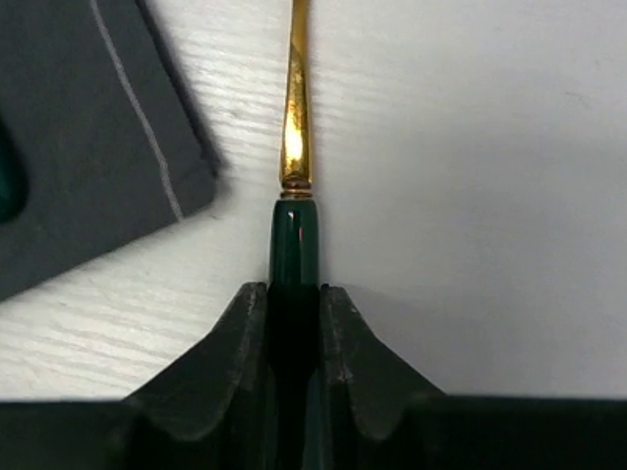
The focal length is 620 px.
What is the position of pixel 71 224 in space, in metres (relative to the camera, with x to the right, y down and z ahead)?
(-0.059, -0.003, 0.149)

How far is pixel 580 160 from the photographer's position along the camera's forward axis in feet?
0.476

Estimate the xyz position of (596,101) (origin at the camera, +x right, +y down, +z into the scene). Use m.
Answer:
(0.066, -0.031, 0.144)

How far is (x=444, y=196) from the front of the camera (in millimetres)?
147

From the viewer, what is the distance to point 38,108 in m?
0.146

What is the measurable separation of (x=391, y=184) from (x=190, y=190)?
0.048m

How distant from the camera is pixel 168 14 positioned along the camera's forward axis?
144 millimetres

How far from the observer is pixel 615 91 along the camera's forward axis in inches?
5.65

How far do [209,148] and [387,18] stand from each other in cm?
5.2

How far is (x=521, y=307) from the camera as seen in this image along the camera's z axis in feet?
0.489

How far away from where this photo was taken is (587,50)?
0.468ft

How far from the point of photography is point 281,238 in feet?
0.468

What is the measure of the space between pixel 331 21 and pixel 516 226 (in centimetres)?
6.5

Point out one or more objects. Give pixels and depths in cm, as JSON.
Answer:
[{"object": "gold fork", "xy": [297, 104], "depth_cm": 14.3}]

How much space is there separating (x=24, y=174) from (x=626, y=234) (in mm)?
145
